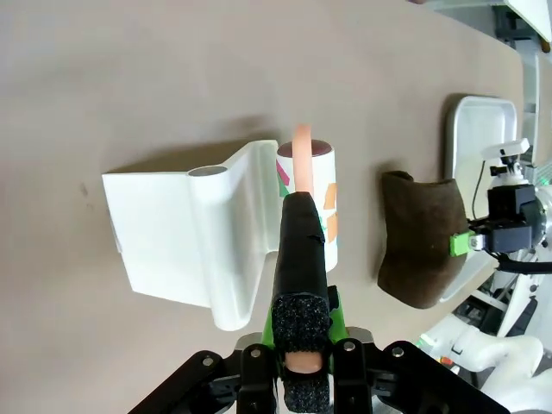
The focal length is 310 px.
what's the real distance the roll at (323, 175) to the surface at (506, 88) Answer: 58.8 centimeters.
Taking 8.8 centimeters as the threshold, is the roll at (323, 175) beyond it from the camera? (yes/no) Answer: Yes.
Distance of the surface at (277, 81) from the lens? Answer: 25.8 centimeters.
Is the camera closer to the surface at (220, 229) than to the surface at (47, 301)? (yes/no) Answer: Yes.
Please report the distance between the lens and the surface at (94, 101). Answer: 19.0 centimeters.
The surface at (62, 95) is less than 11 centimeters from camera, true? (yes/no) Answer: No.
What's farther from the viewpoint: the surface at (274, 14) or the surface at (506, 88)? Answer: The surface at (506, 88).
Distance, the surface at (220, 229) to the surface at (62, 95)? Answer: 15.3 centimeters.
